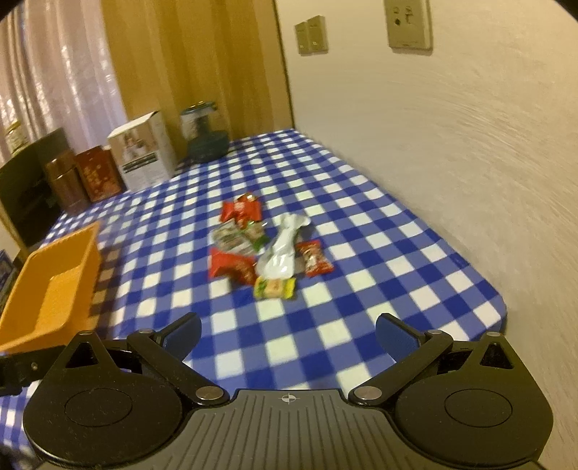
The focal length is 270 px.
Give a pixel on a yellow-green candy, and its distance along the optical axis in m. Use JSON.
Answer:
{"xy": [275, 288], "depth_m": 0.309}

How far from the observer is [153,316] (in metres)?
0.312

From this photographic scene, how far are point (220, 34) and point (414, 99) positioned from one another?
630mm

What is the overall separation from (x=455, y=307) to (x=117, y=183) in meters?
0.836

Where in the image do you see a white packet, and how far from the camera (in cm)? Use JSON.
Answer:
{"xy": [280, 250], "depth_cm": 34.5}

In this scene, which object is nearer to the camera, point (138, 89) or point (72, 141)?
point (138, 89)

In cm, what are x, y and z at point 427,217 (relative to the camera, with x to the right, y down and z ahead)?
(20.8, -4.9, 36.4)

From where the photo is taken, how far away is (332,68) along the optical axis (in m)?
0.462

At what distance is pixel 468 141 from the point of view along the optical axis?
23.8cm

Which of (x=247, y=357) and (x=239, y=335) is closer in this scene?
(x=247, y=357)

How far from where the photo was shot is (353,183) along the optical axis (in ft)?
1.589

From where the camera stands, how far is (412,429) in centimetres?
4.2

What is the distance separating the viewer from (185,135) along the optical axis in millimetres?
656

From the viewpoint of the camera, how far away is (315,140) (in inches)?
27.90

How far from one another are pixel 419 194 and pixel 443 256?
107 mm

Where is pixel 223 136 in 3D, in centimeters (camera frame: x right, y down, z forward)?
(-17.9, -31.7, 69.0)

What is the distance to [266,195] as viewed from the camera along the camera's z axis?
1.654ft

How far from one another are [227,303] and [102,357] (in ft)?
0.836

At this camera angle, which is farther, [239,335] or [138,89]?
[138,89]
